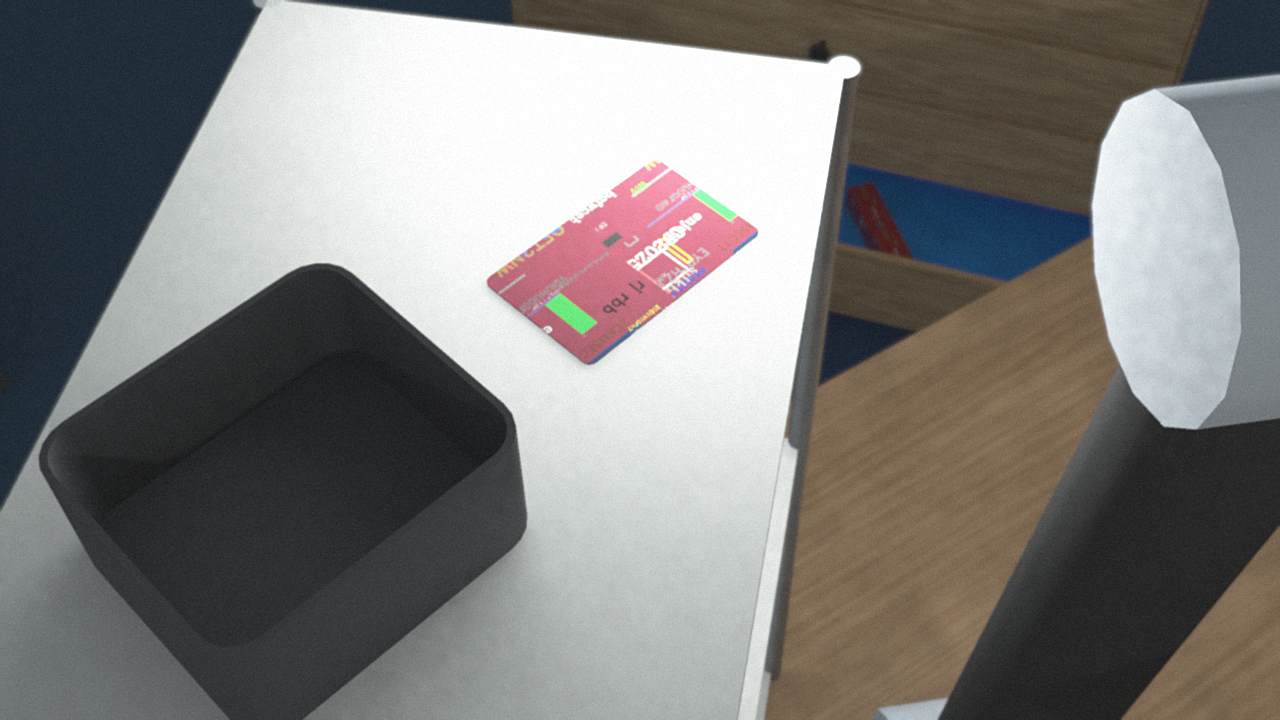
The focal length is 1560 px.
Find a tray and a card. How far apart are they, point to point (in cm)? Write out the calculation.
Tray: pixel (291, 490), depth ~ 49.0 cm
Card: pixel (622, 260), depth ~ 55.0 cm
Difference in the image plane ~ 12.8 cm
Depth difference = 55.0 - 49.0 = 6.0 cm
Total distance = sqrt(difference in the image plane**2 + depth difference**2) = sqrt(12.8**2 + 6.0**2) = 14.1 cm
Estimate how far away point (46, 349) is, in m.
2.30
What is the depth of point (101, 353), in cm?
52.8
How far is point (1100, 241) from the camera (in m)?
0.46
